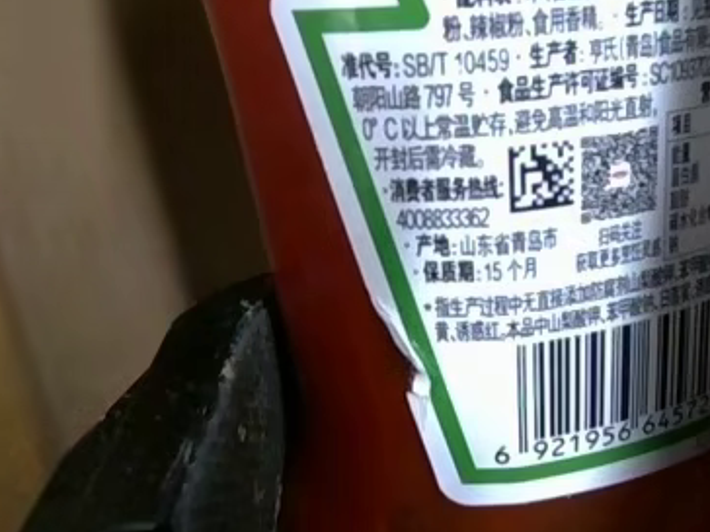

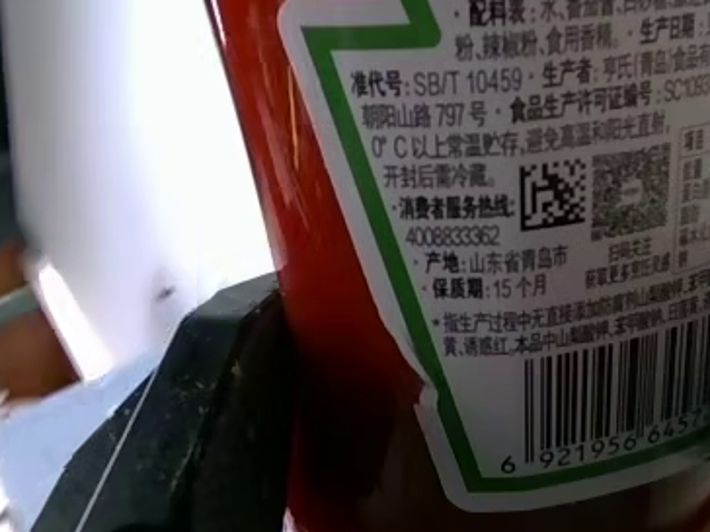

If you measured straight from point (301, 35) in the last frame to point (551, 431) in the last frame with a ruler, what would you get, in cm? About 4.2 centimeters
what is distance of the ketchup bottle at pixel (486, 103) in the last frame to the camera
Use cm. About 5.9 centimeters
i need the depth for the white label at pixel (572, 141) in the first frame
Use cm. About 6.2 centimeters
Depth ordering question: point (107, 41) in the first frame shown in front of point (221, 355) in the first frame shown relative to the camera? No
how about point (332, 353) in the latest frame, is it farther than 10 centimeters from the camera No
